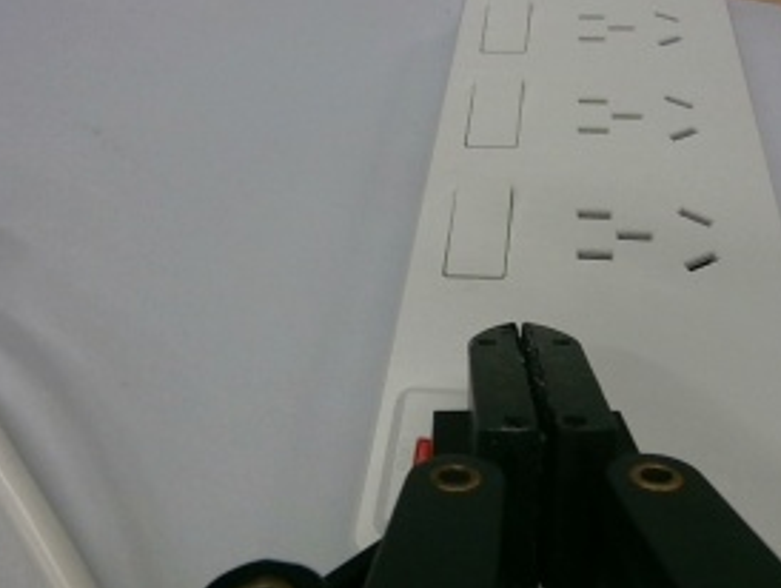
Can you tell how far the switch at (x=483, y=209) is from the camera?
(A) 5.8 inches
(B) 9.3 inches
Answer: A
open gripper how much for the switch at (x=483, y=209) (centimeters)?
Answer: 1.3 centimeters
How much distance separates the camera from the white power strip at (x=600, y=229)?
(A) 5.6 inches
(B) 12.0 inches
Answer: A
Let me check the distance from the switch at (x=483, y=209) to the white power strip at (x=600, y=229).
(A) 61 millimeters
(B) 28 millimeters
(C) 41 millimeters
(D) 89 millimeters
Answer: B
